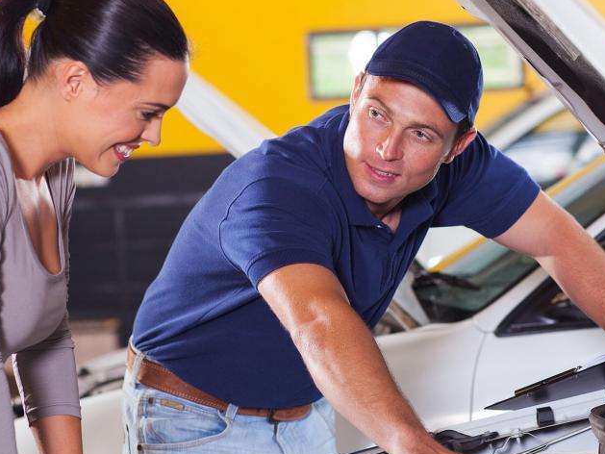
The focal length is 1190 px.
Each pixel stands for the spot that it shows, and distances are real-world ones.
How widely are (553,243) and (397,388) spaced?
884mm

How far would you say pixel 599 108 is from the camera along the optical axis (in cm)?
198

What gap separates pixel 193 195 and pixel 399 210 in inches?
341

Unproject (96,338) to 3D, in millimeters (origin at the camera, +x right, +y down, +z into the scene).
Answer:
(-1591, 859, 9160)

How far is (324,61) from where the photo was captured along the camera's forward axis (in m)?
11.1

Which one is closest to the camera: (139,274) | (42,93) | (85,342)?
(42,93)

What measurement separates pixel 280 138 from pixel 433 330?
0.92 meters

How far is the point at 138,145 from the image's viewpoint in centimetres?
185

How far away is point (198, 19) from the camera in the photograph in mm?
11100

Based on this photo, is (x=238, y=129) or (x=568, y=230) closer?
(x=568, y=230)

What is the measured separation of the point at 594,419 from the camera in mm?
1970

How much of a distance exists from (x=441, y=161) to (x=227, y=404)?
71 centimetres

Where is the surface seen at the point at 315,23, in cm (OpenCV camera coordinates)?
(12, -189, 1106)

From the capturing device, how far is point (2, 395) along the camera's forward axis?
161 cm

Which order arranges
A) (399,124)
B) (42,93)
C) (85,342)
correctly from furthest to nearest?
(85,342)
(399,124)
(42,93)

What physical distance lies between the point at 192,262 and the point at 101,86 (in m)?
0.83

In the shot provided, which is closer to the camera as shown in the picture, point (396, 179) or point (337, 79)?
point (396, 179)

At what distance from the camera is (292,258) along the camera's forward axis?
2164 millimetres

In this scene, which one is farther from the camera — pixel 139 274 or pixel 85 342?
pixel 139 274

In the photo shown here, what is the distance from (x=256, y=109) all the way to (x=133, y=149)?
9.35 metres

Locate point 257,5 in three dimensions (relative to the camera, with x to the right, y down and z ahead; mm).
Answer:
(-422, -2068, 11092)

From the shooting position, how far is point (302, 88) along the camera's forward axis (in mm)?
11119

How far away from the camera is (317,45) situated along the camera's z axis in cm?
1108
